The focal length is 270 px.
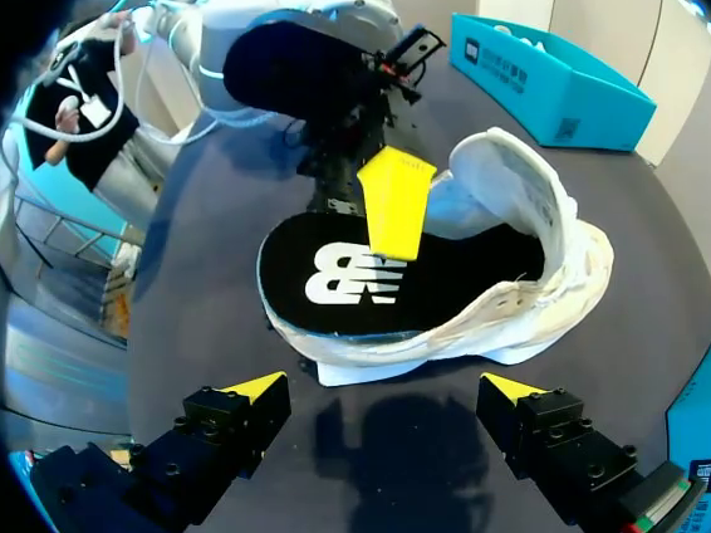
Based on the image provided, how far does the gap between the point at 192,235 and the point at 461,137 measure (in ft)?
1.282

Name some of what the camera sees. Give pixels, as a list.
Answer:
- black insole (341,280)

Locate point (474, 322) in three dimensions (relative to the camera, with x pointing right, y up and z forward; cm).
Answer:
(5.4, -2.5, 11.0)

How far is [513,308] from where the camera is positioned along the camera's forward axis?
10.9 centimetres

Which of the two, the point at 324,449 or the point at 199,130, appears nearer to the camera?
the point at 324,449

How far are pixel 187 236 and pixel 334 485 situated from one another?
0.341 meters

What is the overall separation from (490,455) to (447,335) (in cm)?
13.6

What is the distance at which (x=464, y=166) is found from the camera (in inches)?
4.52

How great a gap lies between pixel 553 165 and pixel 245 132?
1.671 feet

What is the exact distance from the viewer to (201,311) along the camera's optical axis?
255mm

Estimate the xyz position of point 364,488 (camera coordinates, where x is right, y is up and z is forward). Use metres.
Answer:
(0.002, -0.174, 0.155)

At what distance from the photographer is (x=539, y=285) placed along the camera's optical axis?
0.337 feet

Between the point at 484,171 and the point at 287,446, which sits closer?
the point at 484,171

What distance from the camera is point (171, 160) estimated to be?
17.75 inches

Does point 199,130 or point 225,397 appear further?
point 199,130

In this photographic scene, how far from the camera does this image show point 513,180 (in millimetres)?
99

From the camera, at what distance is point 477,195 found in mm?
127

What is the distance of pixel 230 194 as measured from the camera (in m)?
0.334
